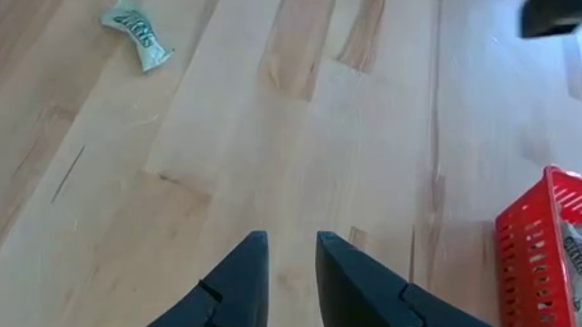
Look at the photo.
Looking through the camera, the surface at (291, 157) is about 270 millimeters away.
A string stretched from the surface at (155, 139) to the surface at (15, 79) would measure 85 millimeters.
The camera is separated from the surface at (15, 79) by 227 millimeters.
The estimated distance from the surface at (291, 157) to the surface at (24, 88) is 162 millimeters.
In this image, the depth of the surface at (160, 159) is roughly 237 millimeters.
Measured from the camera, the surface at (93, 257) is 201 millimeters away.
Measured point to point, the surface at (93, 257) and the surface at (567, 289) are 247 millimeters apart.
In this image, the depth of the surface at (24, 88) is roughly 227 millimeters.
